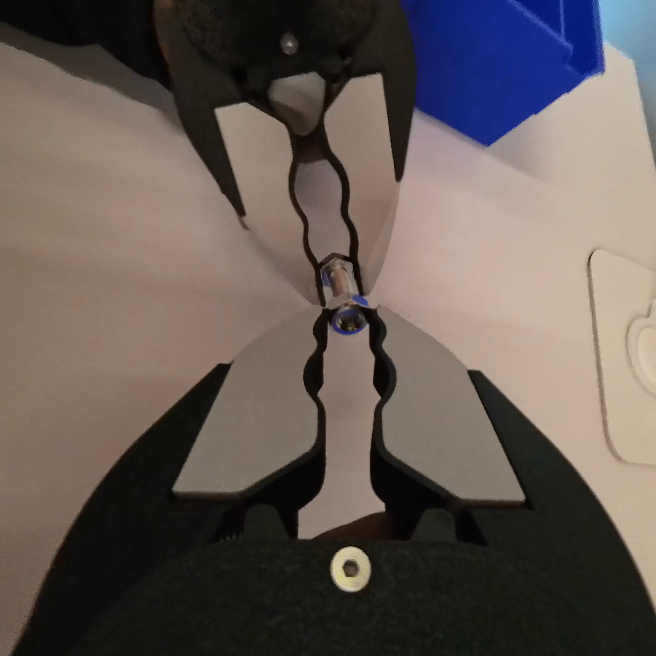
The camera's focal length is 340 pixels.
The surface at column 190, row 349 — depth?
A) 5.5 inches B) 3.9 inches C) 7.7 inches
C

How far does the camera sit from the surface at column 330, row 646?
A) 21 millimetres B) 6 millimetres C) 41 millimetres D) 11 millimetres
C

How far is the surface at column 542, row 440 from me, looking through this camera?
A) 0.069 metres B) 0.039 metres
A

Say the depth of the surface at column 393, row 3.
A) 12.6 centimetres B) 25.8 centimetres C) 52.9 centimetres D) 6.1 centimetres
A

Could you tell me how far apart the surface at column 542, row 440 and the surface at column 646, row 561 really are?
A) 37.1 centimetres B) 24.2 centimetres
A

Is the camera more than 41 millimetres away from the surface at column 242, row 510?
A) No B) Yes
B

